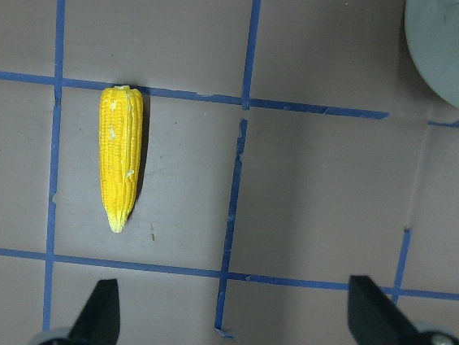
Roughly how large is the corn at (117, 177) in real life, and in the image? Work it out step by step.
Real size ~ 18.8 cm
Opposite edges: (116, 232), (121, 86)
Size in pixels = sqrt((121 - 116)**2 + (232 - 86)**2) = 146 px
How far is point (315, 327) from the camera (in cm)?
53.1
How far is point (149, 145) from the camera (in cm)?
49.3
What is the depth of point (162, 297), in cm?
52.5
